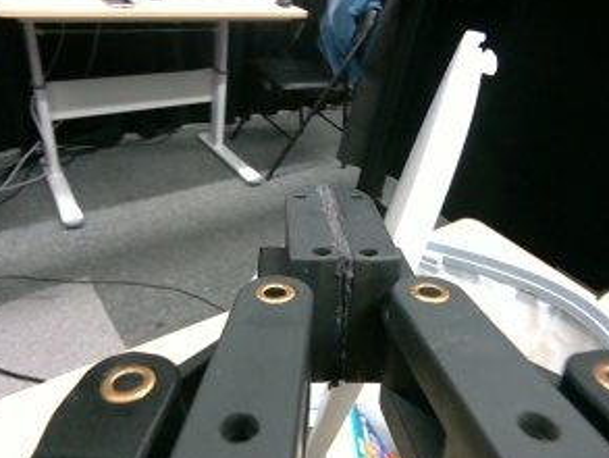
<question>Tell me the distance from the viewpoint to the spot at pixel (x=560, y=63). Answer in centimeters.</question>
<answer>around 125.8 cm</answer>
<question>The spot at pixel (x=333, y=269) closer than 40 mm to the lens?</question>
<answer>no</answer>
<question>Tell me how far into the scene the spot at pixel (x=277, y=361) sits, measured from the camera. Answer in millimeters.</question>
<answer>around 61 mm</answer>
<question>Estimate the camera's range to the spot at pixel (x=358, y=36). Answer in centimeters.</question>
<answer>around 196.0 cm</answer>
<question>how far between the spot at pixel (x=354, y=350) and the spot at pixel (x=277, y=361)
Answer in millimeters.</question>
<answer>around 34 mm</answer>
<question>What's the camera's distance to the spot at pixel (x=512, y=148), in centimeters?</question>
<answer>around 141.5 cm</answer>
